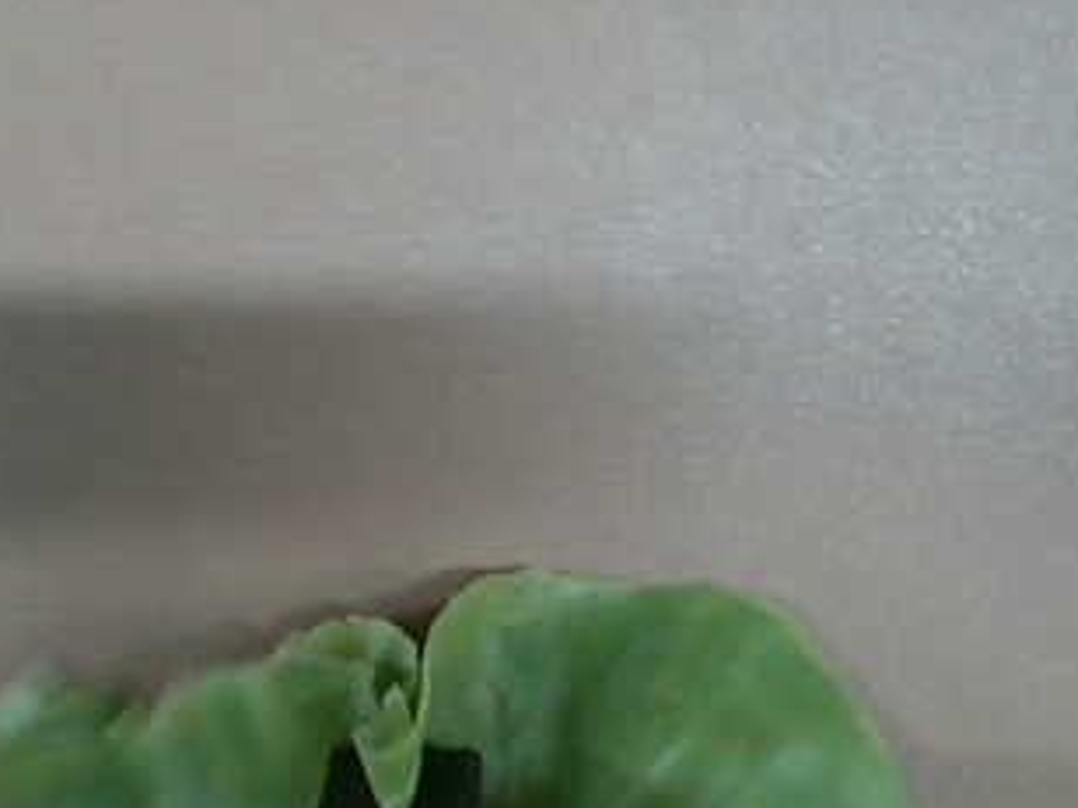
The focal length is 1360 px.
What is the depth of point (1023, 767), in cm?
17.5
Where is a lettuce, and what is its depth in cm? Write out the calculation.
Pixel: (670, 767)
Edge pixels: (6, 686), (908, 807)
Apparent size = √((908 - 6)² + (807 - 686)²) = 910 px
True size ≈ 11.7 cm
Distance = focal length · true size / apparent size = 1360 · 11.7 / 910 = 17.5 cm
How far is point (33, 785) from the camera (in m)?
0.173
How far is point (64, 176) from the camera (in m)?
0.173
